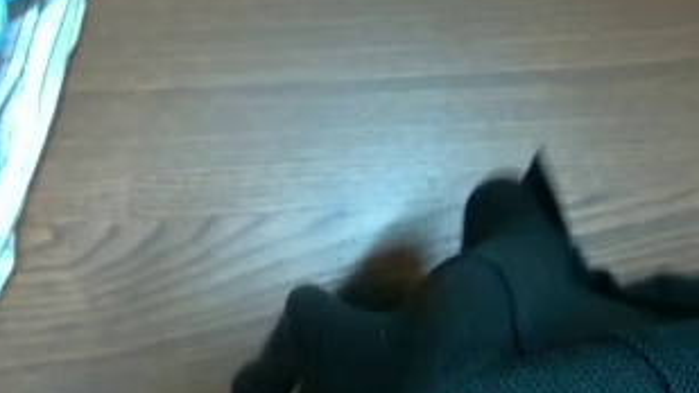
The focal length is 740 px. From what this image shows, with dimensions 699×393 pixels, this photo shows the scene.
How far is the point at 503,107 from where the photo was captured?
52.1 centimetres

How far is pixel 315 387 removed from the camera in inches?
3.40

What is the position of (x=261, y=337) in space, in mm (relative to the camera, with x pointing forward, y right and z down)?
(473, -55, 89)

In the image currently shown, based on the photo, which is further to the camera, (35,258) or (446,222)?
(446,222)

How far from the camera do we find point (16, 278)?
0.461m

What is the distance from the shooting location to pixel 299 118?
50.1 cm

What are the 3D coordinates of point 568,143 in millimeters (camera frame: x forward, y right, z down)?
(523, 157, -38)

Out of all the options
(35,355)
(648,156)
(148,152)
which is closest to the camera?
(35,355)

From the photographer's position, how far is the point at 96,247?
47.0 centimetres

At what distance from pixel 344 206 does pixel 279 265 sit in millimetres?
58

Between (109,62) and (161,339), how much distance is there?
0.187 meters

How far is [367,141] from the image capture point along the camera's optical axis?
50.5cm

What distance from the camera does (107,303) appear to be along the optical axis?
0.465 metres

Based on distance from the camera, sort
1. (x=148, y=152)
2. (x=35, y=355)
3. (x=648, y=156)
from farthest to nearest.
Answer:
(x=648, y=156), (x=148, y=152), (x=35, y=355)

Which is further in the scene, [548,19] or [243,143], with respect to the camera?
[548,19]

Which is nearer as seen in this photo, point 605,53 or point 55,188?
point 55,188

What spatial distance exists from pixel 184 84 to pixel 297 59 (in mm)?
79

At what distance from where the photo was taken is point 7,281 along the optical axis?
46.0 cm

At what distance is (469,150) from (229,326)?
0.657 ft

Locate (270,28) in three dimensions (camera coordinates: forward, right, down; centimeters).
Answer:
(51.0, -5.5, -11.9)

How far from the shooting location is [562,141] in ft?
1.716

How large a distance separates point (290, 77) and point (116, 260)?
16.6cm

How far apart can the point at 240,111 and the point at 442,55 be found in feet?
0.489
